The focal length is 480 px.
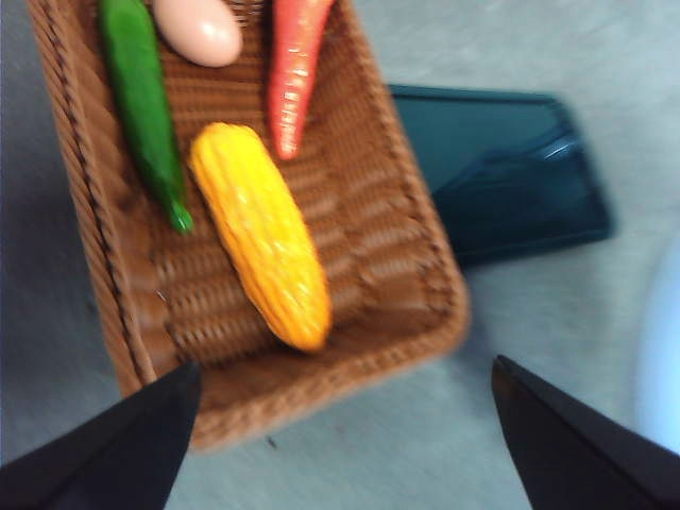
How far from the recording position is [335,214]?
341 mm

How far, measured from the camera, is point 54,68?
23.8 cm

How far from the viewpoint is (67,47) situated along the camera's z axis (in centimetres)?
24.2

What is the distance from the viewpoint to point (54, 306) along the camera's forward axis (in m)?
0.261

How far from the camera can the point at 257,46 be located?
14.10 inches

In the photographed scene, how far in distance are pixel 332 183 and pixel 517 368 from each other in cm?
25.3

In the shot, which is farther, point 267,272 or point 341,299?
point 341,299

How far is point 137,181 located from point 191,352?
104 millimetres

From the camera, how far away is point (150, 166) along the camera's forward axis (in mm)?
270

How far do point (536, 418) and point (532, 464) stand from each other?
1.1 centimetres

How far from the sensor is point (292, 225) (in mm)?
273

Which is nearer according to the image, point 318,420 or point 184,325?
point 184,325

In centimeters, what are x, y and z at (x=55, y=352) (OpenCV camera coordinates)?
(-15.3, 5.1, 25.4)

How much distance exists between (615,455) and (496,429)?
30.3 centimetres

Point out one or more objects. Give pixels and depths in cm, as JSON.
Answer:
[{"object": "green vegetable", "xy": [142, 105], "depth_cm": 28.0}, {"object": "carrot", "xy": [291, 75], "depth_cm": 32.1}, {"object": "basket", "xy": [421, 266], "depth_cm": 30.8}]

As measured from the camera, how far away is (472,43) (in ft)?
1.632

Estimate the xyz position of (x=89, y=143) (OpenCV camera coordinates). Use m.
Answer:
(-0.123, -0.053, 0.231)

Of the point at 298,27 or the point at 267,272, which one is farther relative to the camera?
the point at 298,27
